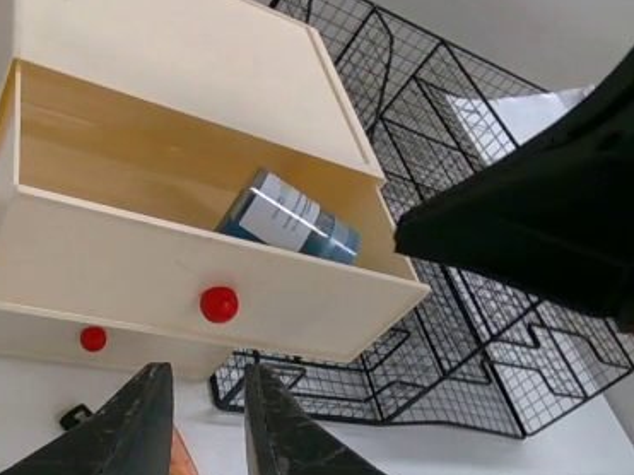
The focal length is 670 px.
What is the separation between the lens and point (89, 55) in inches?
13.24

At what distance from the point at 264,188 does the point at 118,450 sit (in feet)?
0.91

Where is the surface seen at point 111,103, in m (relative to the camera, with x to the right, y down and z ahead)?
(-0.104, -0.068, 0.337)

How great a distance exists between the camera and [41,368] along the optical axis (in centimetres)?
46.6

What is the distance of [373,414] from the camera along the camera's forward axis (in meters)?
0.64

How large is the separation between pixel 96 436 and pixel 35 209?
18.9cm

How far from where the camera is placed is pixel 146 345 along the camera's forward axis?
19.38 inches

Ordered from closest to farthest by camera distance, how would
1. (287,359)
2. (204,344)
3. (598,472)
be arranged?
(204,344) → (287,359) → (598,472)

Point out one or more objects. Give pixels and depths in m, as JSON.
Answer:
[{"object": "blue box", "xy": [291, 219], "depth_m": 0.362}, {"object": "red knob", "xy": [219, 303], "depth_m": 0.323}]

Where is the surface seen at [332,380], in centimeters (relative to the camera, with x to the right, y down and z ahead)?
(1.4, 13.8, 64.4)

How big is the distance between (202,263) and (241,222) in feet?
0.16

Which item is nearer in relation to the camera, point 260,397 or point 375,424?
point 260,397

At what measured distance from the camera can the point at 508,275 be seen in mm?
253

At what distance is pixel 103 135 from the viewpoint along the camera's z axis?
1.179ft

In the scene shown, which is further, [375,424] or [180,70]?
[375,424]

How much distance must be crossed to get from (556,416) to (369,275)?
585mm

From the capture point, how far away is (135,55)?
1.182 ft

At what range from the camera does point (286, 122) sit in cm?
40.7
